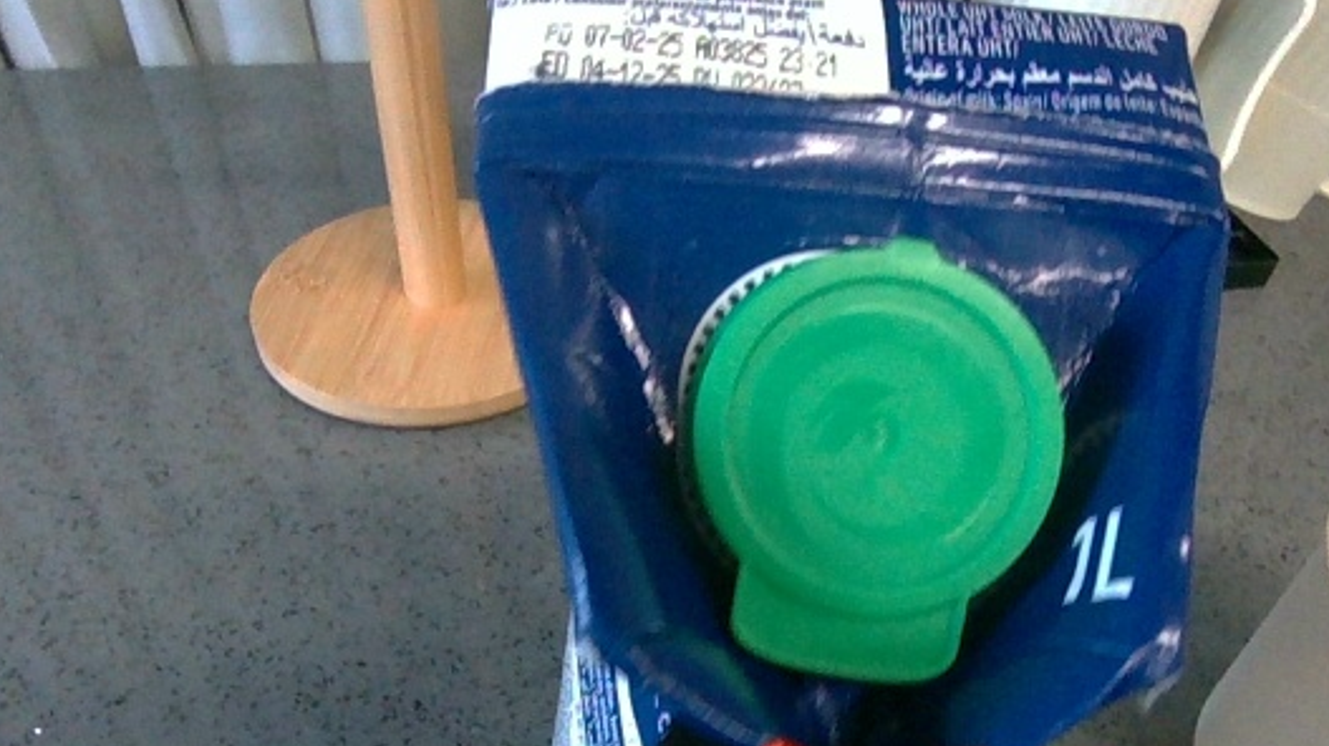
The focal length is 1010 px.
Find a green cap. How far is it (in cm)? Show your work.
Pixel: (878, 432)
Endpoints: (839, 252), (925, 679)
Size in pixels = sqrt((925 - 839)^2 + (679 - 252)^2) = 436 px
Physical size ≈ 3.4 cm
Depth = focal length * physical size / size in pixels = 1010 * 3.4 / 436 = 7.9 cm
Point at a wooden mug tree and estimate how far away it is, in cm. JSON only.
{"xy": [379, 318], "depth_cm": 35.3}
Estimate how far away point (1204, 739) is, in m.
0.253
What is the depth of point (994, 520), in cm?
7.9
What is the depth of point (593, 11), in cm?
9.2
